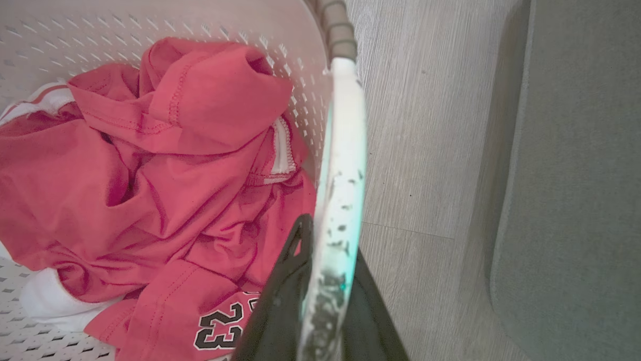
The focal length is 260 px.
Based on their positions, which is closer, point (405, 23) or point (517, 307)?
point (517, 307)

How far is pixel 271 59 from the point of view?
159 mm

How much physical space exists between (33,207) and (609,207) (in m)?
0.402

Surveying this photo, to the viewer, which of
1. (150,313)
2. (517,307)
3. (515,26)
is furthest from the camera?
(515,26)

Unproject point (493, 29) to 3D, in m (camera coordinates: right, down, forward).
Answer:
(0.301, -0.261, 0.447)

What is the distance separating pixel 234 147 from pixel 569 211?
27.1 cm

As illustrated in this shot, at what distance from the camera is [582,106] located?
0.217 metres

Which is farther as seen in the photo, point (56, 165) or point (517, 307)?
point (517, 307)

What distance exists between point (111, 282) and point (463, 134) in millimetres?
492

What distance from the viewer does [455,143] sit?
44.3cm

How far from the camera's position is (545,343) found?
0.238 metres

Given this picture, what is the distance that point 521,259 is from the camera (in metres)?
0.260

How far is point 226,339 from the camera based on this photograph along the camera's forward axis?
16.3cm

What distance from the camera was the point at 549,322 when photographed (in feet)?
0.756

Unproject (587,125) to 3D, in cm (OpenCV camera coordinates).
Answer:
(21.9, -4.5, 21.0)

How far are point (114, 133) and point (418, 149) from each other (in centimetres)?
41.0

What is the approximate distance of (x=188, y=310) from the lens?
0.528ft

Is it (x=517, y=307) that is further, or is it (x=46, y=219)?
(x=517, y=307)

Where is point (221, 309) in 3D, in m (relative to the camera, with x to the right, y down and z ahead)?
(-0.064, 0.084, 0.169)

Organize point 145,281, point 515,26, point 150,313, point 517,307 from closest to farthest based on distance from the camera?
point 150,313
point 145,281
point 517,307
point 515,26

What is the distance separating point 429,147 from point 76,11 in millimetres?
449

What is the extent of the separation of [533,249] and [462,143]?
9.32 inches

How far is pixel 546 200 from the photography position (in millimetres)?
239
